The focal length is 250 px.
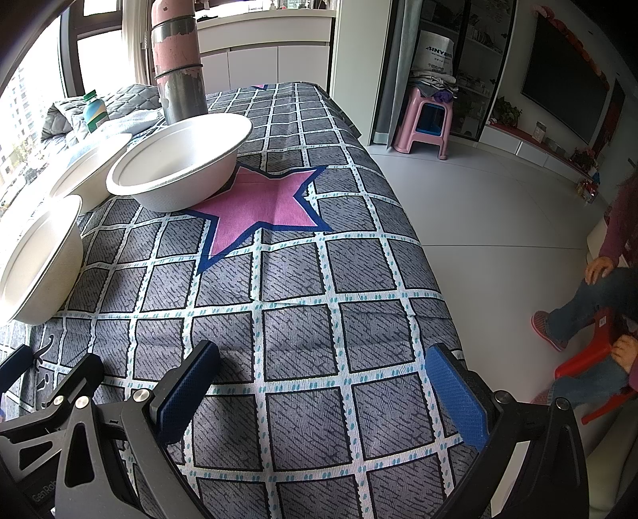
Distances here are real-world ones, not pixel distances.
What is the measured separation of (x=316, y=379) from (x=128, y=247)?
0.241 m

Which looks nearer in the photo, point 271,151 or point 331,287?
point 331,287

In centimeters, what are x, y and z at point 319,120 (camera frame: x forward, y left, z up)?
(37.2, 0.4, 26.4)

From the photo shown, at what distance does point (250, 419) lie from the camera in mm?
139

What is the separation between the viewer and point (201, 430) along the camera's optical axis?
0.424 feet

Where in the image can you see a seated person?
(606, 276)

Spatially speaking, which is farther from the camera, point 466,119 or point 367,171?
point 466,119

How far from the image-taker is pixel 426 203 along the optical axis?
4.713ft

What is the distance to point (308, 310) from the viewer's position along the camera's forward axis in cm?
18.7

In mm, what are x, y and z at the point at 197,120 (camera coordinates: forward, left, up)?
(259, 171, 208)

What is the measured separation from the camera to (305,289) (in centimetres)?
19.7

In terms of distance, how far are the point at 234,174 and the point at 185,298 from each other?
175 mm

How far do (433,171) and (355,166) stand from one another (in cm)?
176.0

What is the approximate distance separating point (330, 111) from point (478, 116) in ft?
9.051

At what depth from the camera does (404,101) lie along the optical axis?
5.362 ft

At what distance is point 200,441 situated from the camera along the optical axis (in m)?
0.125

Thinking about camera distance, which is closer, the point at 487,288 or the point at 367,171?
the point at 367,171

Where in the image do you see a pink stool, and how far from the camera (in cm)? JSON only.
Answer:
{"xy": [425, 120], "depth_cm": 177.2}

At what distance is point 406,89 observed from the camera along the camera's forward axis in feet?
5.089
